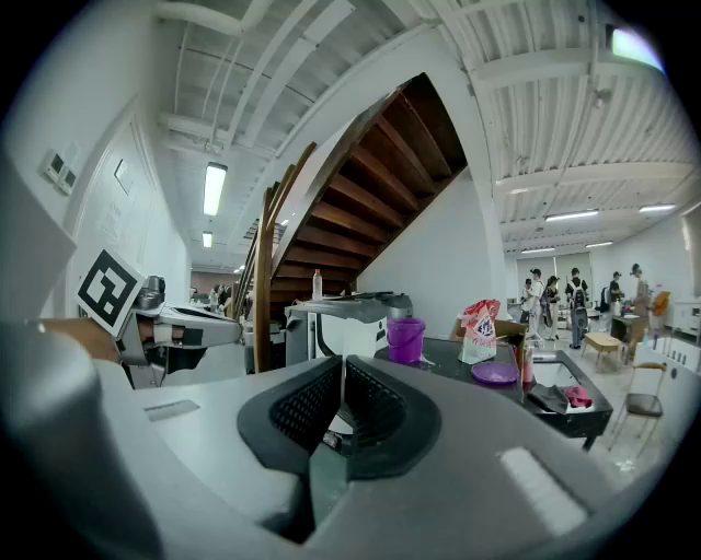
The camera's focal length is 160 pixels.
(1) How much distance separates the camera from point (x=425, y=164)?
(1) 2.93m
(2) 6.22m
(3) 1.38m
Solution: (3)
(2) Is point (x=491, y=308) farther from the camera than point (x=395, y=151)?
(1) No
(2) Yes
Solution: (1)
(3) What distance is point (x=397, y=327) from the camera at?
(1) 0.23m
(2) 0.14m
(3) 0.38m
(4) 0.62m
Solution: (4)
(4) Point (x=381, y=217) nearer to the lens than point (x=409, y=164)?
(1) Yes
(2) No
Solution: (2)
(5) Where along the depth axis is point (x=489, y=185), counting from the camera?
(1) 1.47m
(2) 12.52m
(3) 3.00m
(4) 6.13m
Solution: (1)
